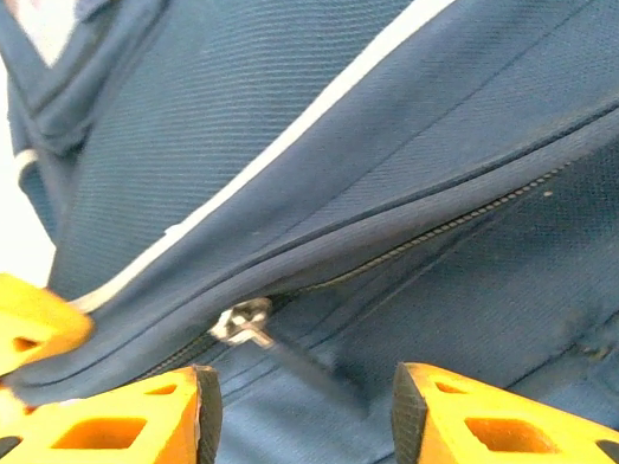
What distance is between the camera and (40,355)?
4.87 inches

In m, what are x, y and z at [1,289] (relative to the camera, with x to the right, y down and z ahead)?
(-0.088, 0.016, 0.132)

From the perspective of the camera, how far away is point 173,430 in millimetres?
67

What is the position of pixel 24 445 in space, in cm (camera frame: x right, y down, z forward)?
(-3.8, 2.9, 6.2)

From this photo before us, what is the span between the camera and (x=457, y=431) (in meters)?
0.066

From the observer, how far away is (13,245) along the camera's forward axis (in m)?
0.416

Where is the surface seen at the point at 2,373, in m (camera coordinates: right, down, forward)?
(-0.079, 0.036, 0.119)

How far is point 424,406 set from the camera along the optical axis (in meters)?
0.074

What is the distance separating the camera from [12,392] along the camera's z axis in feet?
0.393

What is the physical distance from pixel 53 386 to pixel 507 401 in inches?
4.30

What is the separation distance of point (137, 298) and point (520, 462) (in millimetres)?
106

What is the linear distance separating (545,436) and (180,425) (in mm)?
53

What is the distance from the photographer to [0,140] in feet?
1.403

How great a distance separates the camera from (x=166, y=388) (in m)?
0.081

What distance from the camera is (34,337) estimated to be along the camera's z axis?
12.3 cm

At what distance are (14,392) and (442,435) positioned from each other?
11.0 centimetres
